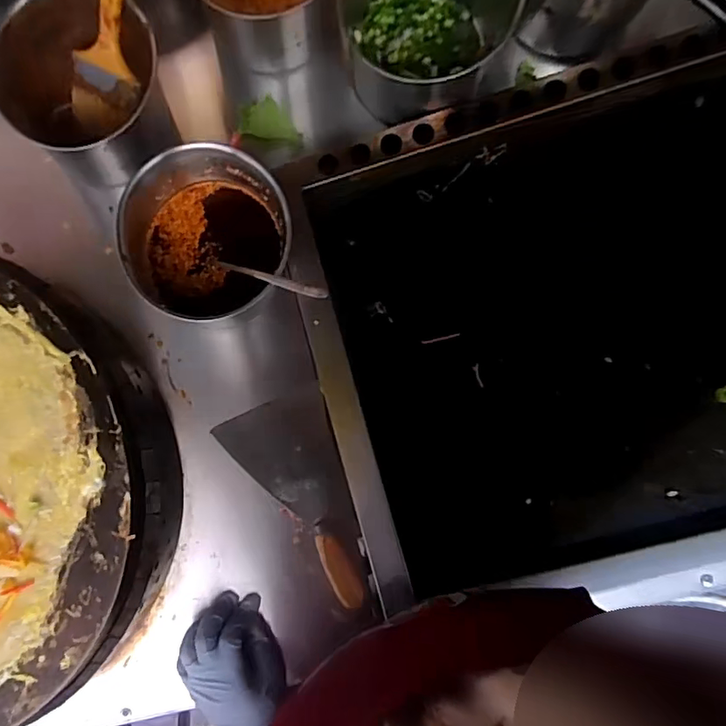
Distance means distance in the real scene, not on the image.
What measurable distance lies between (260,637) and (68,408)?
27.8 centimetres

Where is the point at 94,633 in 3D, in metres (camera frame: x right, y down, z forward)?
(-0.222, 0.225, 0.380)

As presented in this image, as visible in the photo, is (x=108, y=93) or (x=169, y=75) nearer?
(x=108, y=93)

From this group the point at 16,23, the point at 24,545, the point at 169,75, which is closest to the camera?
the point at 24,545

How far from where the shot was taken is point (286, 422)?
1.688 ft

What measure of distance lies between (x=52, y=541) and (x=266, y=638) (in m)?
0.223

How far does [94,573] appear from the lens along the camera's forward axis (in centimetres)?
38.7

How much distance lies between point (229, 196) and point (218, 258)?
0.059 m

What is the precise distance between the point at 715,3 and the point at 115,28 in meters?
0.469

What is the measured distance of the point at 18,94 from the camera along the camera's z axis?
1.560 ft

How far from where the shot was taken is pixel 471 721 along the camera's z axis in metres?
0.235

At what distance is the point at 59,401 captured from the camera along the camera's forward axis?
0.400 metres

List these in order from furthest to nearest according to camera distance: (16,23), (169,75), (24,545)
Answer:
(169,75), (16,23), (24,545)

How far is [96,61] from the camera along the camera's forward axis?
1.594 ft

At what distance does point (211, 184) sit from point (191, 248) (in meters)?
0.061

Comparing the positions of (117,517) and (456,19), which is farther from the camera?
(456,19)

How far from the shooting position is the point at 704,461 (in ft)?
1.761

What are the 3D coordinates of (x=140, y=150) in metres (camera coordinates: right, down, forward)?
(-0.220, -0.202, 0.517)

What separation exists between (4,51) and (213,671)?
58.2 cm

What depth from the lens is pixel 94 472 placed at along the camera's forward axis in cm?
39.7

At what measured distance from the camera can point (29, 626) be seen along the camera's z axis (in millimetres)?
377

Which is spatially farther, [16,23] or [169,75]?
[169,75]

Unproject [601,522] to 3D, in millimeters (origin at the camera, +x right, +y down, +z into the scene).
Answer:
(217, 155, 519)
